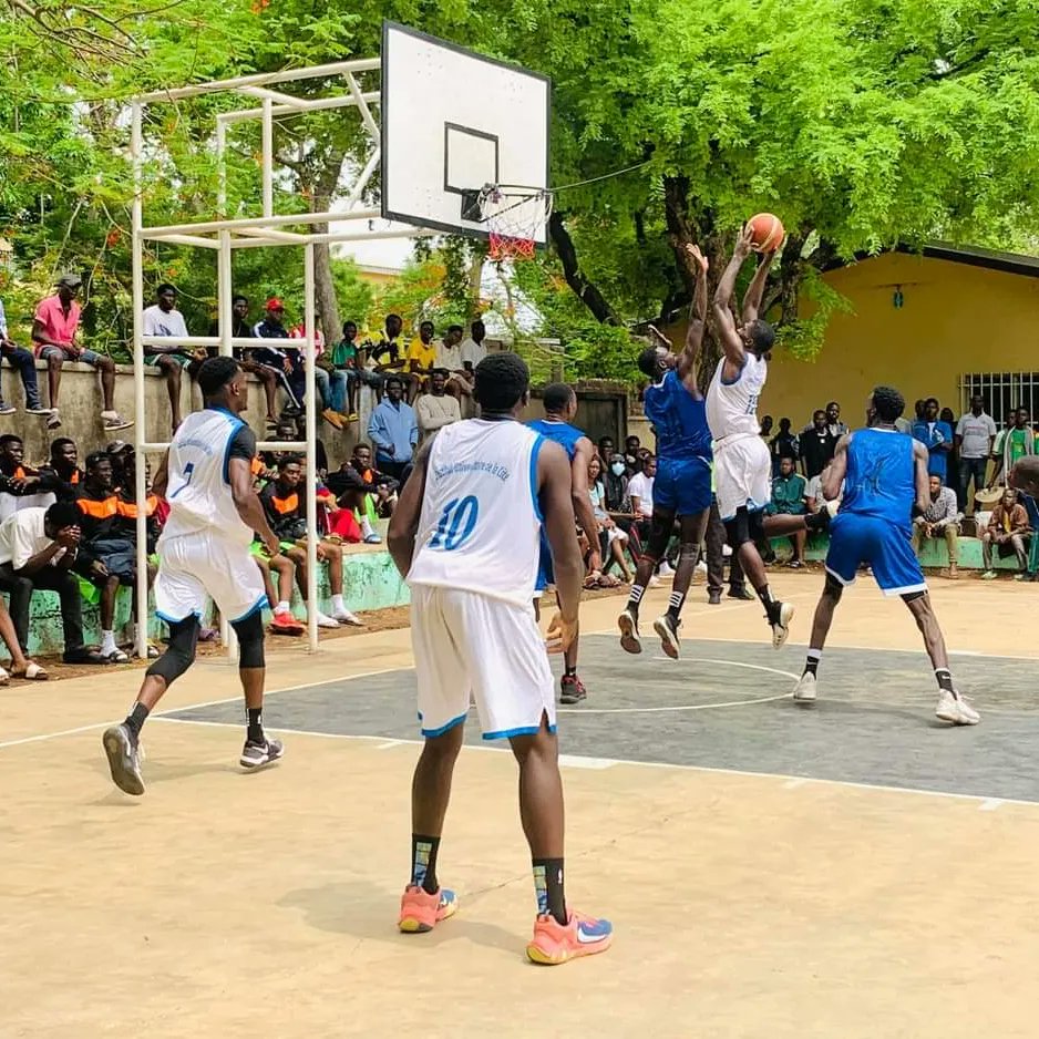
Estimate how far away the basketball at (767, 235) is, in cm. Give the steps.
Edge pixels: (765, 212), (765, 253)
Real size ~ 26.6 cm
Apparent size = 253 - 212 = 41 px
Focal length ~ 1560 px
Distance from the camera = focal length * real size / apparent size = 1560 * 26.6 / 41 = 1012.1 cm
